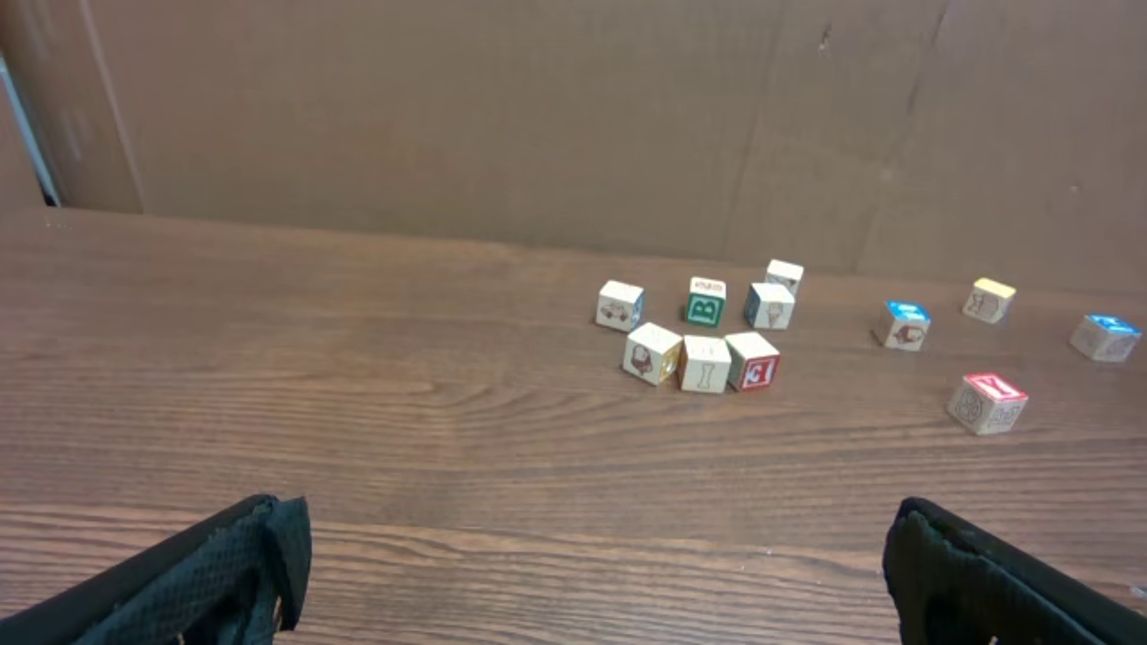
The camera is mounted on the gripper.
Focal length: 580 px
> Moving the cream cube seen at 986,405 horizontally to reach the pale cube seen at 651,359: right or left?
left
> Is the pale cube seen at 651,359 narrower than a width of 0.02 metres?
No.
